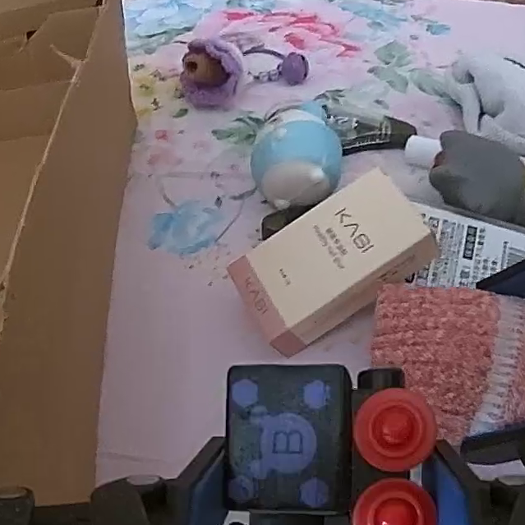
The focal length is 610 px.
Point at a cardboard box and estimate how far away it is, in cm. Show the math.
Pixel: (321, 268)
Edges: (253, 315), (415, 207)
Apparent size = √((415 - 253)² + (315 - 207)²) = 195 px
Physical size ≈ 7.8 cm
Distance from the camera = focal length · physical size / apparent size = 610 · 7.8 / 195 = 24.4 cm
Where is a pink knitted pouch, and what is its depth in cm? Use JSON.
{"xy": [490, 361], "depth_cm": 22.0}
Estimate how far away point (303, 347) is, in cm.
25.6
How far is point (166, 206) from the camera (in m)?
0.307
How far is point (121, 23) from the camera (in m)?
0.279
